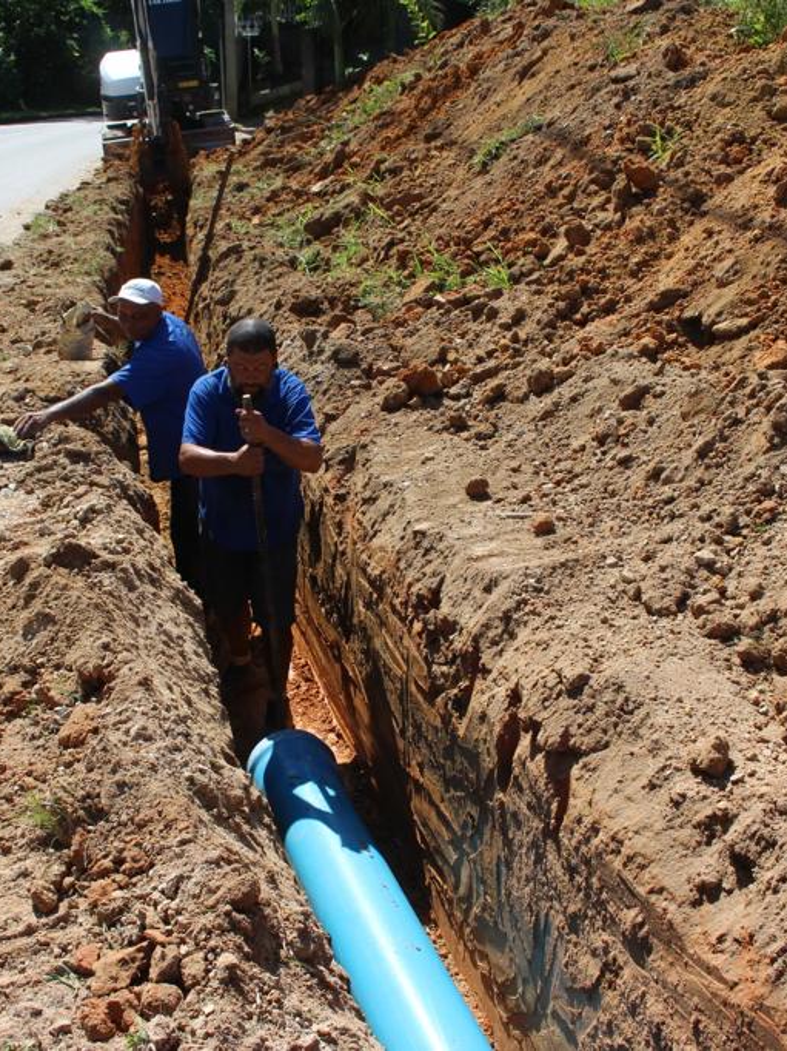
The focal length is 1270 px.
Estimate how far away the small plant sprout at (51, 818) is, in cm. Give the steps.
Opposite edges: (48, 795), (48, 846)
Physical size ~ 15.5 cm
Size in the image = 846 - 795 = 51 px
Depth = focal length * physical size / size in the image = 1270 * 15.5 / 51 = 386.0 cm
